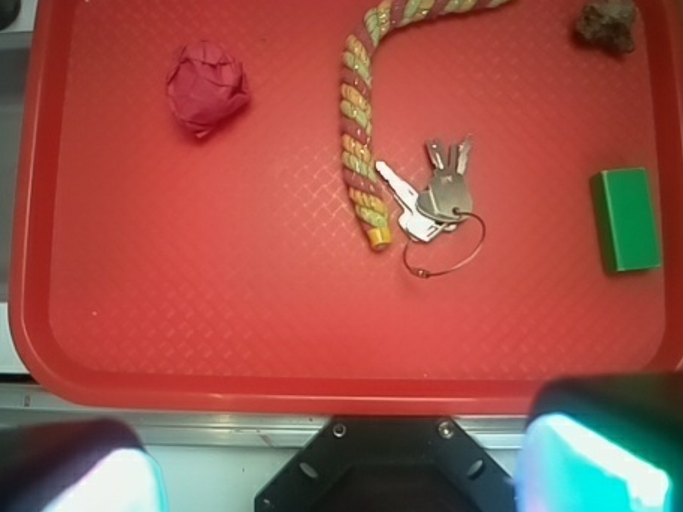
- At what distance from the camera does the tray at 267,345 appear? Answer in millimeters.
- roughly 287 mm
- If I'm looking through this camera, how far away is the point at 676,331? Answer in millimeters.
- roughly 285 mm
- Depth reading at the point at 620,232? Answer in millimeters.
- roughly 287 mm
- How far is it from the point at 280,148 over to the point at 554,11? Answer in millimeters.
- roughly 201 mm
- How far is the tray at 267,345 to the point at 620,232? Answer in millimeters.
- roughly 219 mm
- What's the distance to the point at 360,156 from the camera position? Answer in millimeters.
- roughly 286 mm
